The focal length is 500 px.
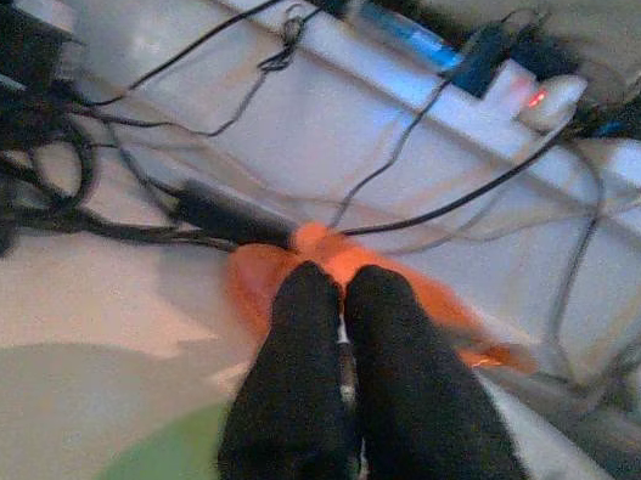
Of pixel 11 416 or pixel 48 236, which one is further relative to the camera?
pixel 48 236

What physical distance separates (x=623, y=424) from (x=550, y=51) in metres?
0.452

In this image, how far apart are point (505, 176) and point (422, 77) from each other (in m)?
0.129

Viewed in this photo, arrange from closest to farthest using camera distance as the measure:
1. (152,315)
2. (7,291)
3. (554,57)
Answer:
(7,291)
(152,315)
(554,57)

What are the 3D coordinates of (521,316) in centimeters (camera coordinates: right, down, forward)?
(24.2, 9.4, 60.1)

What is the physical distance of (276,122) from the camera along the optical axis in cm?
52.0

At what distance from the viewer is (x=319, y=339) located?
7.0cm

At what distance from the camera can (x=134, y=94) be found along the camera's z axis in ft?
1.645

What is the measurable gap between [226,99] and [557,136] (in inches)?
13.50

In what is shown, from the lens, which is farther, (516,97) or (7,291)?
(516,97)

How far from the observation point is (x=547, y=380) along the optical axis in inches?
23.45

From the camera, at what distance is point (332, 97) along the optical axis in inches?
20.30

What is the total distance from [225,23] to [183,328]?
1.037ft

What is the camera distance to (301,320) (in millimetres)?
75

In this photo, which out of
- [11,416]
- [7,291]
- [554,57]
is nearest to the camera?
[11,416]

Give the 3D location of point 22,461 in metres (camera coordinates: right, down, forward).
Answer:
(-0.105, 0.078, 0.165)

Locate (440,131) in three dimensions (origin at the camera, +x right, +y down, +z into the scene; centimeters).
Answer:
(12.7, -11.3, 52.8)

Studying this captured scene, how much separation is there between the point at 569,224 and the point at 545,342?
0.494ft

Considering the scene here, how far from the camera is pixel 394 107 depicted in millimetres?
520

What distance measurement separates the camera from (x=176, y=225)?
460 mm

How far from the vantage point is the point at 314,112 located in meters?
0.519

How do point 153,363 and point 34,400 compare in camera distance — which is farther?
point 153,363

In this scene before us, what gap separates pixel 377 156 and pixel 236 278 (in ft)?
0.753
